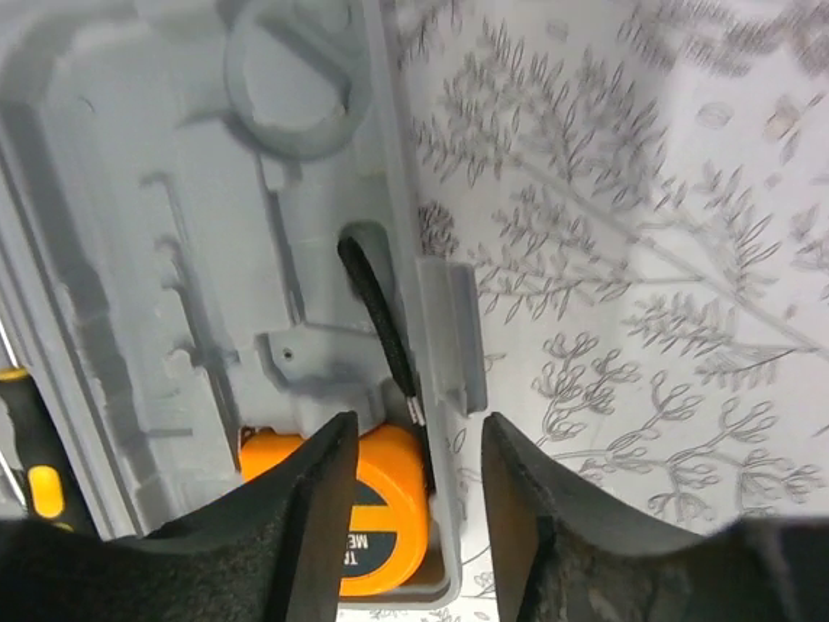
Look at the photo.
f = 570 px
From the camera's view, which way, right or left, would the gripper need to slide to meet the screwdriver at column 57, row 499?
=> left
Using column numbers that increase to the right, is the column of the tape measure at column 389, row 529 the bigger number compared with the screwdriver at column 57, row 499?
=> yes
